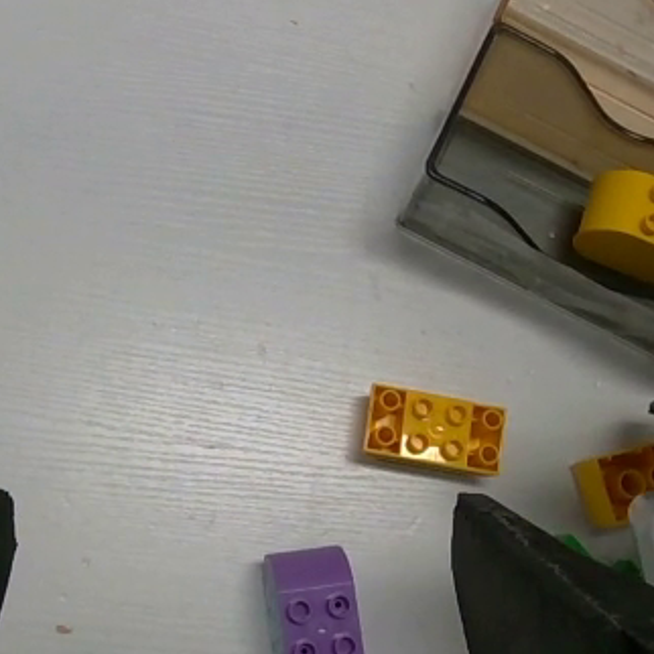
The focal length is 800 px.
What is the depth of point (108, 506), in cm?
35.1
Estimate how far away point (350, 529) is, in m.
0.363
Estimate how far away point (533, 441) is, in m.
0.383
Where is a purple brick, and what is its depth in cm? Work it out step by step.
Position in the image: (317, 624)
Edges: (274, 632), (360, 620)
Apparent size = √((360 - 274)² + (632 - 620)²) = 87 px
Physical size ≈ 3.5 cm
Depth = focal length × physical size / apparent size = 800 × 3.5 / 87 = 32.2 cm
